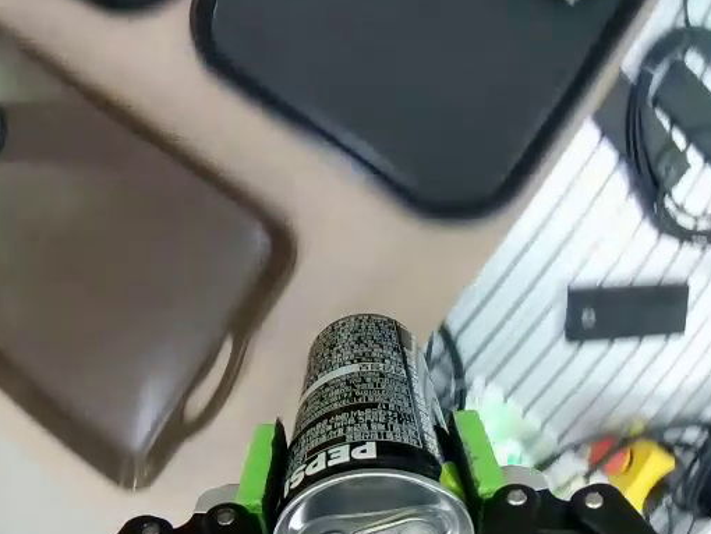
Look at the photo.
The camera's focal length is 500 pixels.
Q: Guess how far the surface at (x=315, y=41) is from the lens. Report lengths in cm. Roughly is fine.
A: 33
Q: Let me check the distance from the surface at (x=315, y=41) to the black pepsi can seen at (x=363, y=469). Report lengths in cm. Roughly is fine.
A: 30
Q: Tell me the distance between the camera and the black pepsi can seen at (x=363, y=469). Report lengths in cm. Roughly is fine.
A: 10
Q: how about the surface at (x=541, y=314), is it farther than 20 cm from the camera
Write 1 for yes and 0 for no.
A: 1
Q: hey which is further back, the surface at (x=583, y=352) or the surface at (x=625, y=35)
A: surface at (x=583, y=352)
Q: How much distance separates the camera from the surface at (x=480, y=261), in cm? Roughly is fine.
A: 35
Q: What's the straight distance from the surface at (x=392, y=41) over to the surface at (x=625, y=35), in cm? Roughly is fine.
A: 17
Q: Which one is closer to the lens, the surface at (x=392, y=41) or the surface at (x=24, y=319), in this image?
A: surface at (x=392, y=41)
